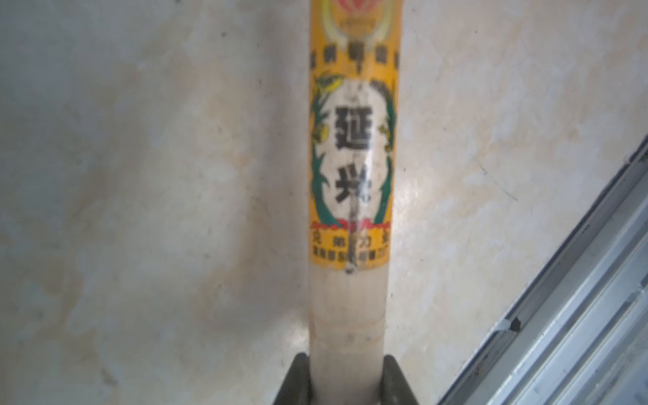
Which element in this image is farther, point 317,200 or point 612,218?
point 612,218

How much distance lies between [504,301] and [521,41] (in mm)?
123

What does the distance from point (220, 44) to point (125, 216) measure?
0.068m

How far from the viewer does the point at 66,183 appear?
93 mm

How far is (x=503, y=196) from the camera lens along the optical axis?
0.125 meters

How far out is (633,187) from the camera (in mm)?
143

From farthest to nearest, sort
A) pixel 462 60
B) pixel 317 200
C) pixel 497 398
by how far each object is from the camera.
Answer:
1. pixel 497 398
2. pixel 462 60
3. pixel 317 200

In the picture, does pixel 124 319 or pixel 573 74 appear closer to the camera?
pixel 124 319

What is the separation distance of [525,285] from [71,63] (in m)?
0.218

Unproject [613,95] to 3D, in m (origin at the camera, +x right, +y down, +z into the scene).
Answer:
(0.152, -0.053, 0.128)

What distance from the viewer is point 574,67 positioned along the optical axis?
0.122 meters

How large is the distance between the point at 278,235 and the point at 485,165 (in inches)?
4.06

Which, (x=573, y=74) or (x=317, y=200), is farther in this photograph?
(x=573, y=74)

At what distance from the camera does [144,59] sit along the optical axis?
0.092m

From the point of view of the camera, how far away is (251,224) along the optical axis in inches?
4.11

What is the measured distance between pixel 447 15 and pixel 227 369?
6.68 inches

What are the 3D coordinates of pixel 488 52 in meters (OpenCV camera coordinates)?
(0.074, -0.063, 0.113)

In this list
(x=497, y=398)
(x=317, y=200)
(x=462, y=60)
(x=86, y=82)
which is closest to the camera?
(x=317, y=200)

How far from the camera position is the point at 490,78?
11.5cm

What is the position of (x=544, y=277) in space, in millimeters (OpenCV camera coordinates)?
(133, 42, 142)

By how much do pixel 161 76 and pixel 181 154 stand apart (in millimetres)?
25

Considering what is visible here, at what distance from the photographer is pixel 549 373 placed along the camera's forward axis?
144mm

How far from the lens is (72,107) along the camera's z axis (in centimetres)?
9.1
